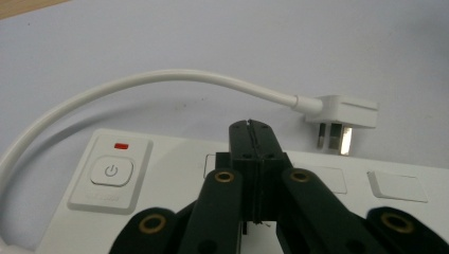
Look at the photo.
Looking at the picture, what's the actual width of the power button near (111,174)? Report lengths in cm. Digits only. 1.8
